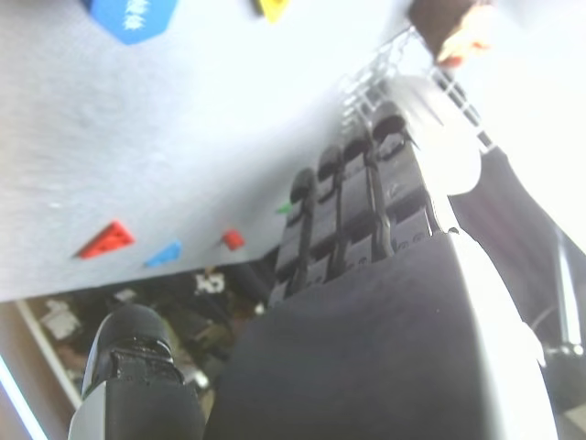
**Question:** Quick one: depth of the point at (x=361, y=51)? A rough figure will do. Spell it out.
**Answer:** Thirty-two centimetres

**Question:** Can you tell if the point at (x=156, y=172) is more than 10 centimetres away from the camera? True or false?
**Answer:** True

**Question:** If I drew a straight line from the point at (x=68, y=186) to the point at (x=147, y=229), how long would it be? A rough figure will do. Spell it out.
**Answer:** Fourteen centimetres

